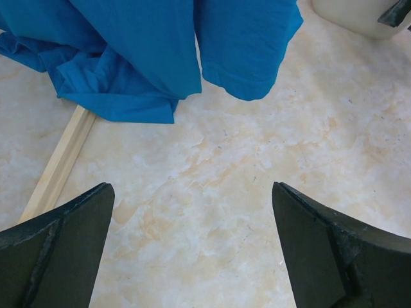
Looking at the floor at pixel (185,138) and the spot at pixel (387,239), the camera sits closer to the spot at pixel (387,239).
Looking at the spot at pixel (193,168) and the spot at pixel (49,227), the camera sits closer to the spot at pixel (49,227).
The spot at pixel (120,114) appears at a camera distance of 400 millimeters.
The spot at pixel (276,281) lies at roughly 349 millimeters from the camera.
